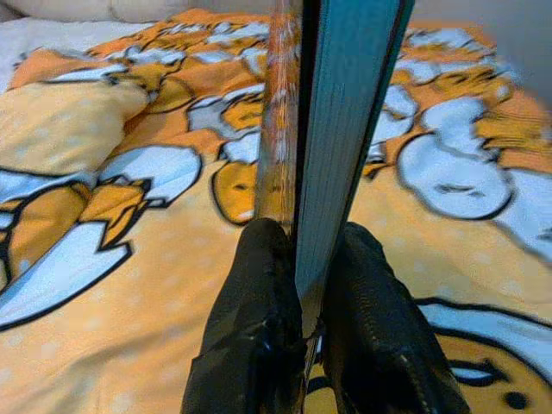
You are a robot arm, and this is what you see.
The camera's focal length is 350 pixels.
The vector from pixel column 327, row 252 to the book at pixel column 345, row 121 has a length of 27 mm.
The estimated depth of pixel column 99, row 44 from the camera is 965 mm.
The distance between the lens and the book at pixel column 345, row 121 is 58 mm.
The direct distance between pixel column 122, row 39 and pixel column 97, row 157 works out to 738 mm.
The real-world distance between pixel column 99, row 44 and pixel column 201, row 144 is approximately 766 mm.
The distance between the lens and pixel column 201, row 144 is 423 mm.
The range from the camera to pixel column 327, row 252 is 71 mm.
